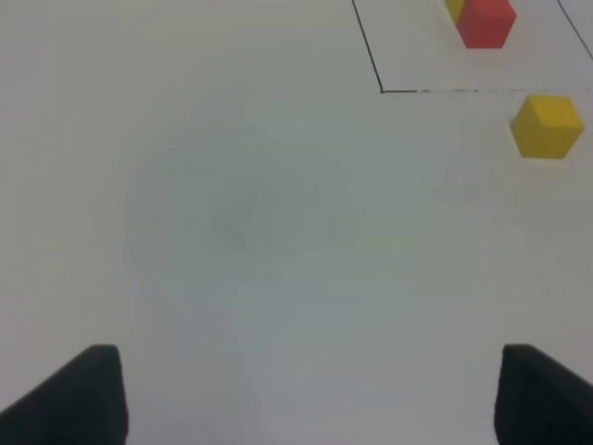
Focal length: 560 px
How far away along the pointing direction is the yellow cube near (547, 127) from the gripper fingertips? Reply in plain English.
The along-axis distance from the fingertips to the yellow cube near (547, 127) works out to 36.9 cm.
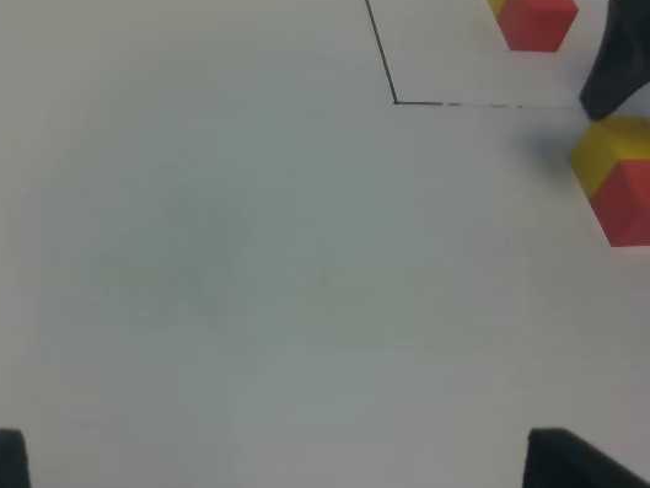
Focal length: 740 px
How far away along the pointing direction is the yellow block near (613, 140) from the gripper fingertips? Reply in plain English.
The along-axis distance from the fingertips to the yellow block near (613, 140) works out to 37.4 cm.
